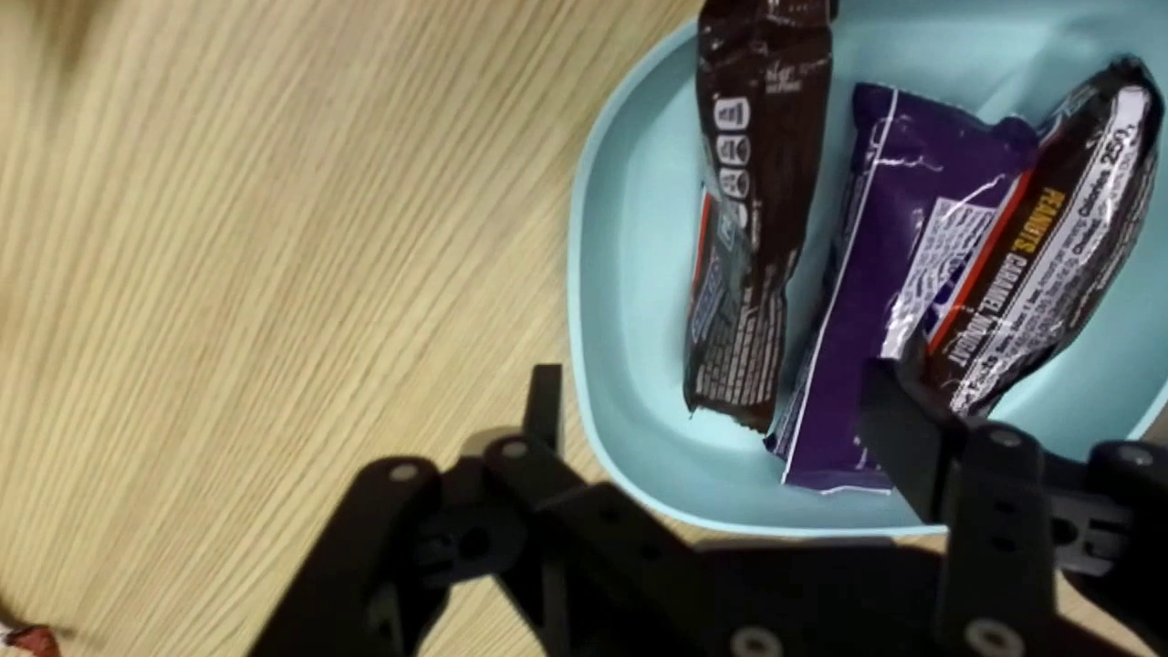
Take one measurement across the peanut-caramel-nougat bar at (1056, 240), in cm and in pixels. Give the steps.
Real span: about 3.4 cm
Opposite edges: (1009, 215), (1117, 274)
Span in the image = sqrt((1117 - 1009)^2 + (274 - 215)^2) = 123 px
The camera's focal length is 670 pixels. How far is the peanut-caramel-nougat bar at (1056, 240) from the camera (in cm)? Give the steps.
Depth = focal length * real span / span in the image = 670 * 3.4 / 123 = 18.5 cm
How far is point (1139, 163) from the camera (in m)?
0.172
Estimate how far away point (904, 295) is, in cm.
19.6
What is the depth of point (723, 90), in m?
0.161
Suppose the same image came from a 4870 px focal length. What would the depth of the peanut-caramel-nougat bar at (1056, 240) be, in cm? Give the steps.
Depth = focal length * real span / span in the image = 4870 * 3.4 / 123 = 134.6 cm
